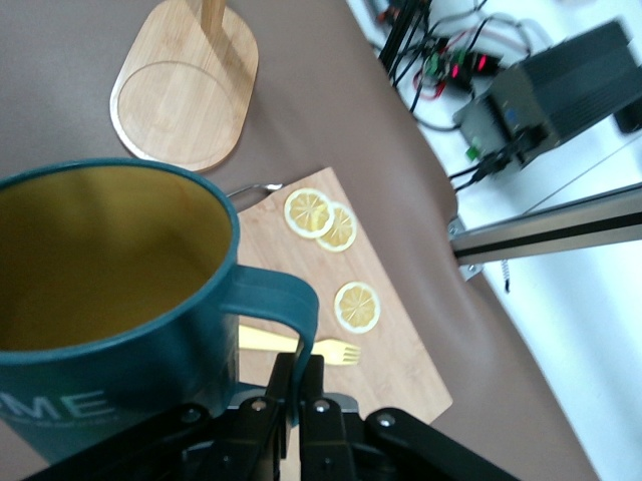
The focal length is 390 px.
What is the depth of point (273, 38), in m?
0.492
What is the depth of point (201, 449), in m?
0.107
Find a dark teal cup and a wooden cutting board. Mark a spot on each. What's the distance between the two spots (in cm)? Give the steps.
Dark teal cup: pixel (125, 290), depth ≈ 16.3 cm
Wooden cutting board: pixel (395, 375), depth ≈ 45.8 cm
Difference across the image ≈ 21.6 cm
Depth difference = 45.8 − 16.3 = 29.5 cm
Total distance = √(difference across the image² + depth difference²) = √(21.6² + 29.5²) = 36.6 cm
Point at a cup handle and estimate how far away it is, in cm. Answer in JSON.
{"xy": [282, 298], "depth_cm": 11.5}
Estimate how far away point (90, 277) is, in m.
0.152
